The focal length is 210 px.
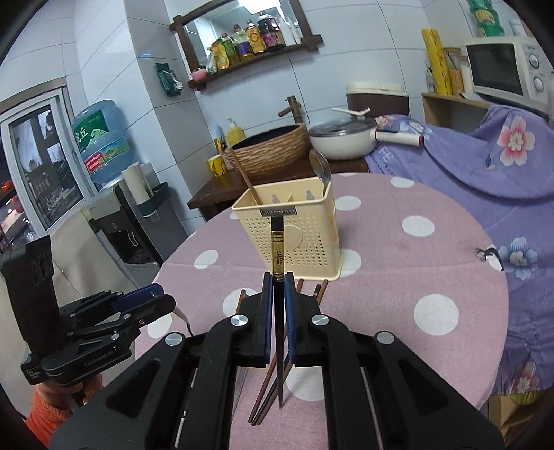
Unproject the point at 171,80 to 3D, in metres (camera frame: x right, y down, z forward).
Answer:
(-0.515, -0.701, 0.777)

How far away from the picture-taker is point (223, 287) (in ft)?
1.318

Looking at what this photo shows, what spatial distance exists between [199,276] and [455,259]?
516 millimetres

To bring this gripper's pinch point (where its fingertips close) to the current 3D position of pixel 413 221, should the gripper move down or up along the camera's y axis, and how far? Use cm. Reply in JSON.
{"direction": "up", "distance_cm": 4.1}

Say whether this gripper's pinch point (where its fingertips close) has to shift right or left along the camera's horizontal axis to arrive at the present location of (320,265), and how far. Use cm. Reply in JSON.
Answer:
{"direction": "right", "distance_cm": 6.8}

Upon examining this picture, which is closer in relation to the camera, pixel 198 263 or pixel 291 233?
pixel 291 233

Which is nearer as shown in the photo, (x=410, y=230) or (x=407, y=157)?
(x=410, y=230)

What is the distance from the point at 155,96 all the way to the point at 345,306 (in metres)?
1.081

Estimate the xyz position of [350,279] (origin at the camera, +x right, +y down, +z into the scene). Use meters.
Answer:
(0.119, 0.091, 0.323)

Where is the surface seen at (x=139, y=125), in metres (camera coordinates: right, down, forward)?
(-0.667, -0.477, 0.798)

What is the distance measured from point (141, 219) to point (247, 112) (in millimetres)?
802

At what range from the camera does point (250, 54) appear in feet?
2.693

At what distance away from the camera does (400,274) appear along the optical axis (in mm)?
292

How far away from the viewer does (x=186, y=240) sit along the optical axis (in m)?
0.615

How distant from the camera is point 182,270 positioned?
1.604ft

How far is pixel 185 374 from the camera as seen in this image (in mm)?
57

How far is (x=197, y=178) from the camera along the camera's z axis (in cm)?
103.6

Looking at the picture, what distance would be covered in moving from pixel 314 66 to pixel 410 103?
0.568m

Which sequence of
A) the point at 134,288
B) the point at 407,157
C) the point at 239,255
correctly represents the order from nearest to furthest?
the point at 239,255, the point at 407,157, the point at 134,288

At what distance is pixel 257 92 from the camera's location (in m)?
1.015

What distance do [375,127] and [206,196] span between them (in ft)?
2.472

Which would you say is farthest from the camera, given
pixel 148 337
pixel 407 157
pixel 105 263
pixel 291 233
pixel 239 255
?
pixel 105 263

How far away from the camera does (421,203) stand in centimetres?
41.1

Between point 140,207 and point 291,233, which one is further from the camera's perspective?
point 140,207

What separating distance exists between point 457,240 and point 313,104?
3.264 ft

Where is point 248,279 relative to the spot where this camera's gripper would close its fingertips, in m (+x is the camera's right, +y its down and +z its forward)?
(-0.055, 0.072, 0.271)

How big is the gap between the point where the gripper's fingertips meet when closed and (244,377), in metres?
0.207
